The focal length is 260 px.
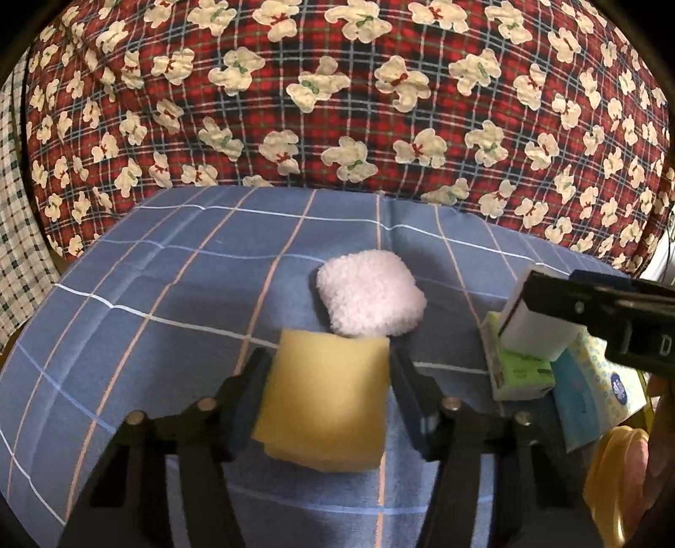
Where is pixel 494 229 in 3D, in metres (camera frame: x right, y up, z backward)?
(0.254, 0.090, -0.333)

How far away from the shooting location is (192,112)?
26.5 centimetres

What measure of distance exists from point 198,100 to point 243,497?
418 mm

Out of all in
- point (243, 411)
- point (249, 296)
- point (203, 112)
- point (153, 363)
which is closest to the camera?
point (243, 411)

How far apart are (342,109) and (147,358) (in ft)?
1.077

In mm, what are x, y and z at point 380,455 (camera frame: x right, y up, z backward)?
(20, -67, -86)

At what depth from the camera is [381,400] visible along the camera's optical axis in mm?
103

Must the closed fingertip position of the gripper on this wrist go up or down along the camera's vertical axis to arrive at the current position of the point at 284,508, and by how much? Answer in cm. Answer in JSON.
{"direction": "down", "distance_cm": 7.2}

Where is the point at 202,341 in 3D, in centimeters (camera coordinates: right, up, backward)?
(-8.6, -3.6, -15.7)

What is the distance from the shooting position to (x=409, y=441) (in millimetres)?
121

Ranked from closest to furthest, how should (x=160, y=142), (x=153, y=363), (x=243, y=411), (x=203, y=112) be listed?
(x=243, y=411) < (x=153, y=363) < (x=203, y=112) < (x=160, y=142)

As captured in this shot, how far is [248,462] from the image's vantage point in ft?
0.347

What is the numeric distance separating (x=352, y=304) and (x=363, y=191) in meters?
0.250

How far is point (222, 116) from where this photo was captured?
0.900ft

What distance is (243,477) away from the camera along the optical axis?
99 mm

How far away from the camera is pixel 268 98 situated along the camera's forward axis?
10.01 inches

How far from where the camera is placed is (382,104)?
0.834 ft

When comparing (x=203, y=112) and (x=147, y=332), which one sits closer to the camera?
(x=147, y=332)

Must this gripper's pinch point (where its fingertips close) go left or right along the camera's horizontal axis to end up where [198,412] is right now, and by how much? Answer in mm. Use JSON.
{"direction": "left", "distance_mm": 42}

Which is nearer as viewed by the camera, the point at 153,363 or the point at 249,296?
the point at 153,363

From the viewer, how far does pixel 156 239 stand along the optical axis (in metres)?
0.243

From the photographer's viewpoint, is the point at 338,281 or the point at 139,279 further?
the point at 139,279

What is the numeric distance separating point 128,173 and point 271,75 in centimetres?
34.2

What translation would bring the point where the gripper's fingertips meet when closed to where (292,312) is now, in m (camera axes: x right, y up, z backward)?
(-0.026, 0.017, -0.049)

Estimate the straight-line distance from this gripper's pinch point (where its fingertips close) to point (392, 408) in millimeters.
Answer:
51

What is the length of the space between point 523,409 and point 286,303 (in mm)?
195

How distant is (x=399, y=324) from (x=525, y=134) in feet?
1.160
